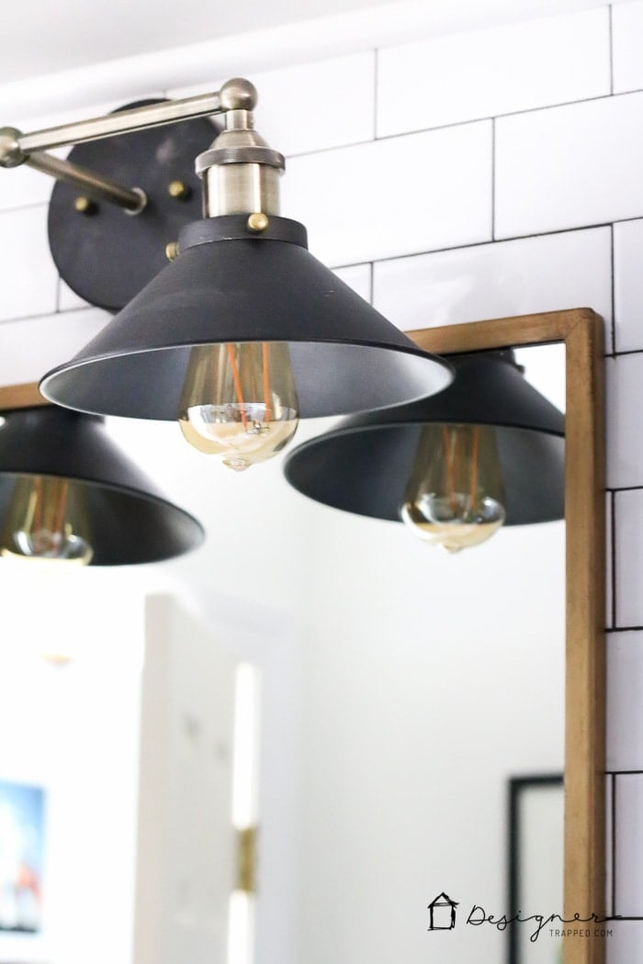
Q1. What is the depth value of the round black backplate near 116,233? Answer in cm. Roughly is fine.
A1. Looks like 114 centimetres.

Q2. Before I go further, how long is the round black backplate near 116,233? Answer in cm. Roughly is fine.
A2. Around 12 centimetres long.

